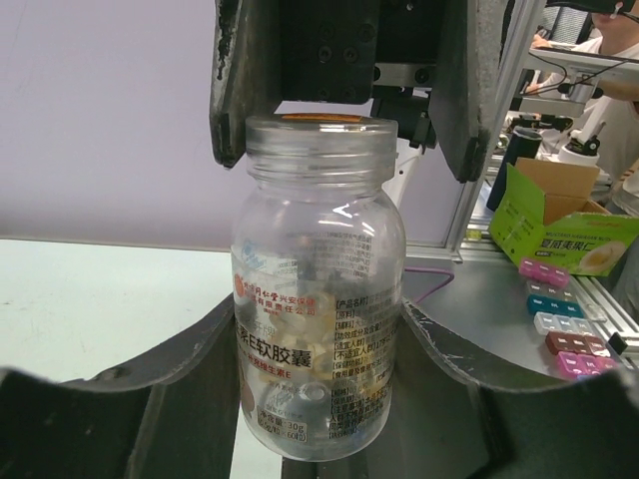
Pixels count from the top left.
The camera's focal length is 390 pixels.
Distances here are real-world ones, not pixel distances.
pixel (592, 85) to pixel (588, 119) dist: 56cm.
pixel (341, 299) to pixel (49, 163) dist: 84cm.
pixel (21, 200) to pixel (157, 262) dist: 31cm.
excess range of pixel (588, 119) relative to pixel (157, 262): 53cm.
